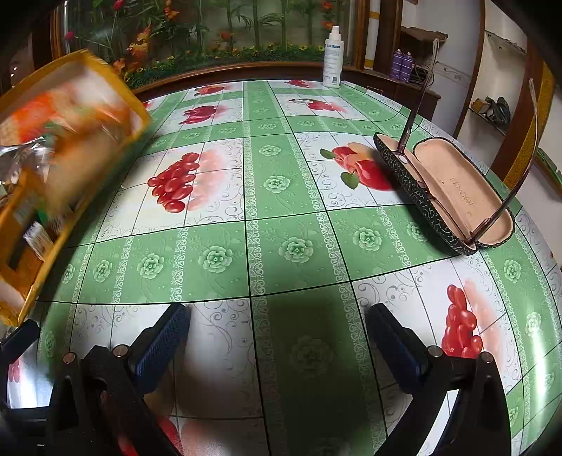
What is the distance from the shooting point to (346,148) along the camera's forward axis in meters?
0.220

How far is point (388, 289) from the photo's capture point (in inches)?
4.72

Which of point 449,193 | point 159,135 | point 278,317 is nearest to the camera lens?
point 278,317

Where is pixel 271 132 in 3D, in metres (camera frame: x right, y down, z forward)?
(-0.008, -0.136, 0.242)

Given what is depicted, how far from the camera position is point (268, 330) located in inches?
4.26

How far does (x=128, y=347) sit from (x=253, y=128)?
26.5 cm

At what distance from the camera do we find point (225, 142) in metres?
0.226

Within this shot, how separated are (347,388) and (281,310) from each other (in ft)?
0.186

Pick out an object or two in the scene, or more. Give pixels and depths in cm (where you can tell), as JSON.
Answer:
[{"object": "white spray bottle", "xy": [332, 60], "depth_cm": 35.9}, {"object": "open glasses case", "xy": [457, 196]}, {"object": "table", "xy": [299, 246], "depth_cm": 14.0}, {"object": "yellow box", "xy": [134, 116]}]

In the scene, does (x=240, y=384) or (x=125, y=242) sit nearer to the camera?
(x=240, y=384)

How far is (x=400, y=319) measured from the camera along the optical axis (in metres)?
0.108

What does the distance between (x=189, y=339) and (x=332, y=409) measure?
8.5 cm

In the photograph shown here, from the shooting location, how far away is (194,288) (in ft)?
0.398

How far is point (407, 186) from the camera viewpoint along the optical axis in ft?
0.480

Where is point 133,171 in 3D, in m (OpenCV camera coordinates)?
(-0.170, -0.084, 0.203)

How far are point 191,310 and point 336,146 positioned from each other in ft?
0.712

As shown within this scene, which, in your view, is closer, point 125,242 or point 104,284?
point 104,284

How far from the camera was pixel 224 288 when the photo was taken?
12.2cm
